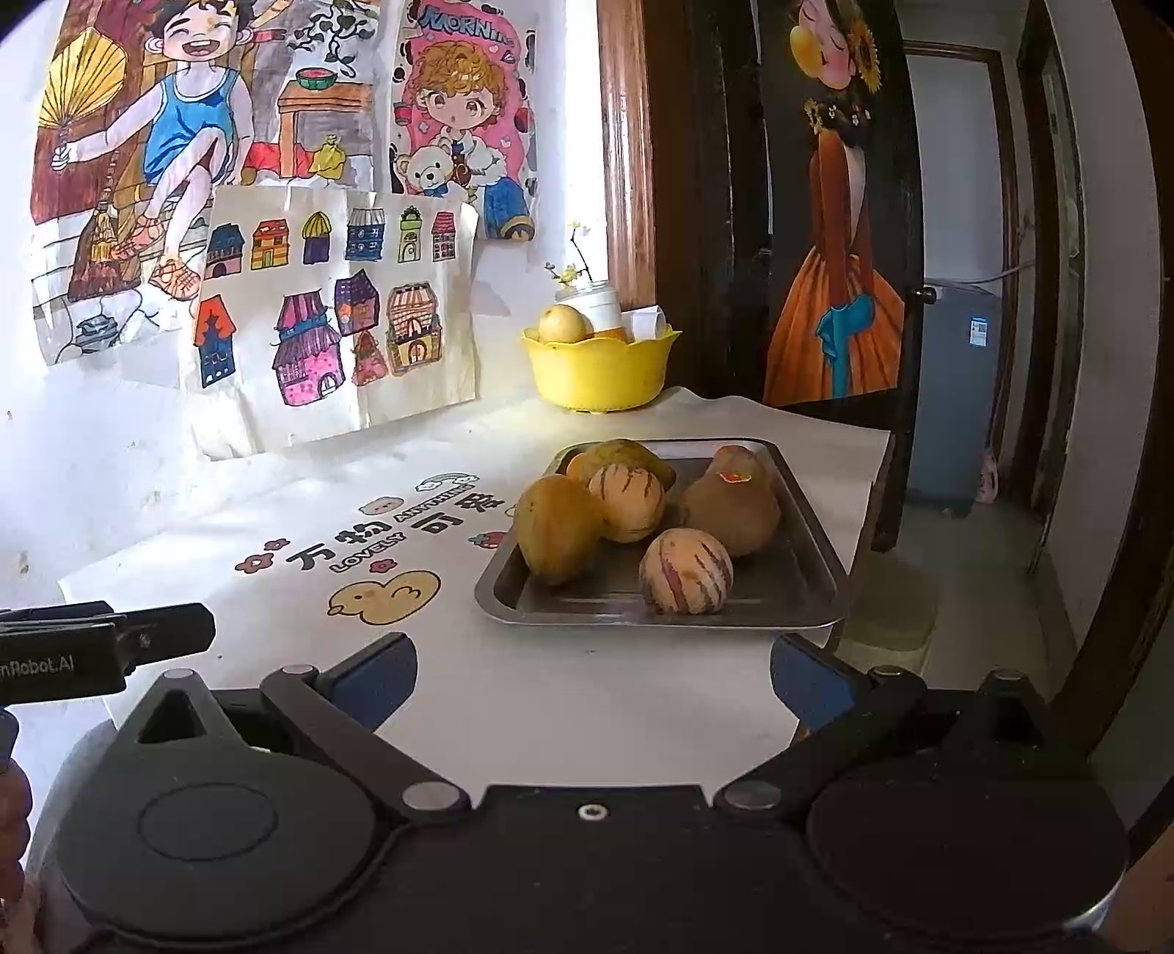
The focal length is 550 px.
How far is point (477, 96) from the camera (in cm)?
54.7
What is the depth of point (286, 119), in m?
0.37
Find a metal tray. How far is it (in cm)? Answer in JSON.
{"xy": [811, 580], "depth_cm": 29.3}
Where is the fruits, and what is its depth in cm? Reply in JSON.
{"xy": [687, 571], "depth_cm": 25.5}
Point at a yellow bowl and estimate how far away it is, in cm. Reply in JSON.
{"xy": [599, 371], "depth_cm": 62.4}
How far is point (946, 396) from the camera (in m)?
1.59
